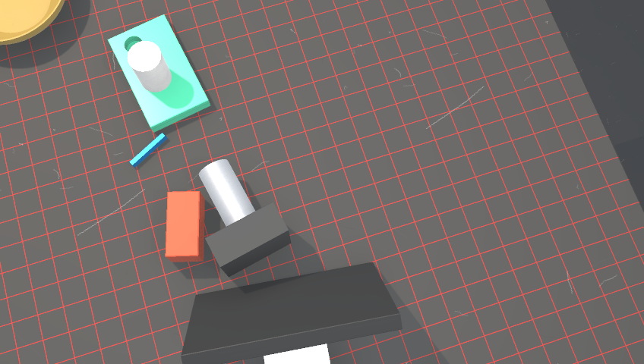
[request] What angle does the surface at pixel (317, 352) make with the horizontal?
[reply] about 0°
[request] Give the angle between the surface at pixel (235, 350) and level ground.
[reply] about 28°
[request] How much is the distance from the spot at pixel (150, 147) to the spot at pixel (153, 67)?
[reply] about 79mm
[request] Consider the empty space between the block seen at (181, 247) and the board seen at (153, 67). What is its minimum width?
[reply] about 71mm
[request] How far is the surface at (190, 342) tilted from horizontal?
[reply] about 62°
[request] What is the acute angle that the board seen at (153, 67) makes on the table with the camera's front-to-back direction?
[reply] about 29°
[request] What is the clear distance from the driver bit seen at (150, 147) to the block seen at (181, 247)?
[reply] about 48mm
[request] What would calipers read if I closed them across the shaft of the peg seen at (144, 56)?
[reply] about 30mm
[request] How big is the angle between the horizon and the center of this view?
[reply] about 74°
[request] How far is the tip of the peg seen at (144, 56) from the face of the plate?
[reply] about 46mm
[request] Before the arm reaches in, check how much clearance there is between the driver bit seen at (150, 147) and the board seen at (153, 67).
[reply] about 5mm
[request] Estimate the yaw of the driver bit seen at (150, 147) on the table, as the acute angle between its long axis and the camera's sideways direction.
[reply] about 45°
